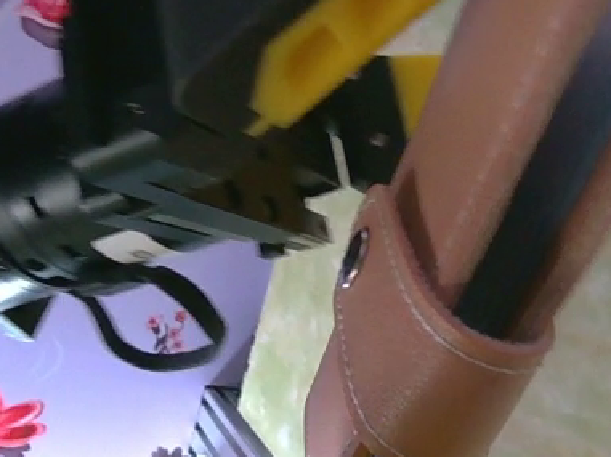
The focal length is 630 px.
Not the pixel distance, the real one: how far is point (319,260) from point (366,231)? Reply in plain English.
Roughly 43.3 centimeters.

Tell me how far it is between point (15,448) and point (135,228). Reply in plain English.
Around 56.8 centimeters, point to point.

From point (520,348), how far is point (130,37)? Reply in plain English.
Just about 7.7 centimeters.

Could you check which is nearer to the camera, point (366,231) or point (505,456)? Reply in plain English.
Point (366,231) sits closer.

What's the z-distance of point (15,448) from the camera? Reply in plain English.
60.5 centimeters from the camera.

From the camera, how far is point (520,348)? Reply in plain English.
The depth is 7.1 centimeters.

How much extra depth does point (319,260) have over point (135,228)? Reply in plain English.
Roughly 37.7 centimeters.

